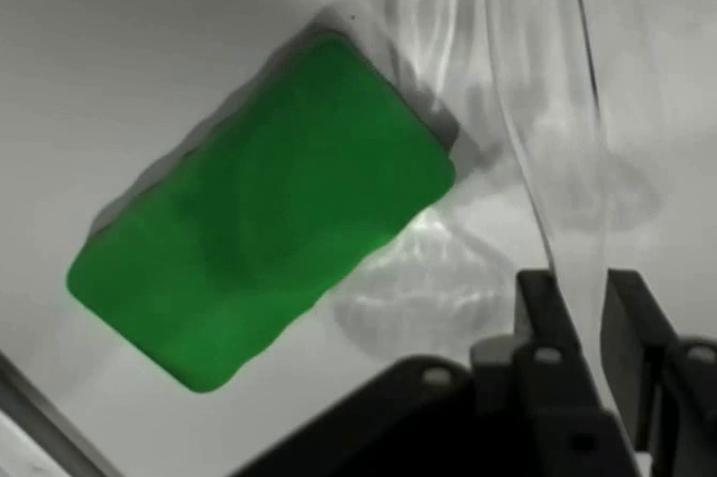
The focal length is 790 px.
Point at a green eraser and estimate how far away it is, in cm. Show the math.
Location: (316, 173)
Endpoints: (124, 336), (400, 97)
Span in pixels = √((400 - 124)² + (336 - 97)²) = 365 px
True span ≈ 10.7 cm
Depth = focal length × true span / span in pixels = 790 × 10.7 / 365 = 23.2 cm
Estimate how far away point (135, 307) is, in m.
0.227
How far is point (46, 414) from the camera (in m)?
0.251
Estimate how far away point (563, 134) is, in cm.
24.9
